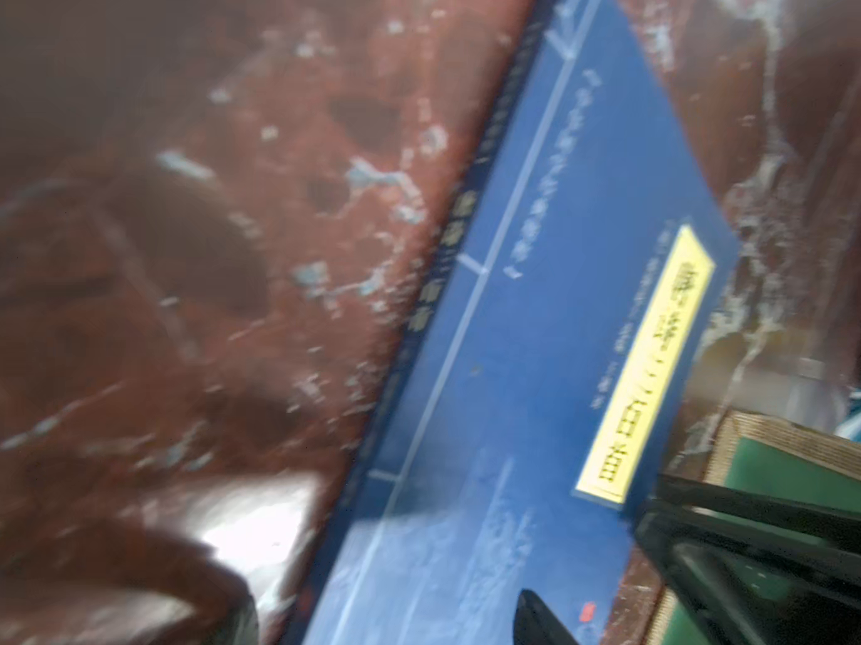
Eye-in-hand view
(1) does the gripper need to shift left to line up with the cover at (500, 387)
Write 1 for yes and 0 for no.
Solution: 0
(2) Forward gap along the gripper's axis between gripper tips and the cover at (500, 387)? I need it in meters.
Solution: Around 0.035m
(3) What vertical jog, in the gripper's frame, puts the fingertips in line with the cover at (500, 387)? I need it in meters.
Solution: 0.034m up
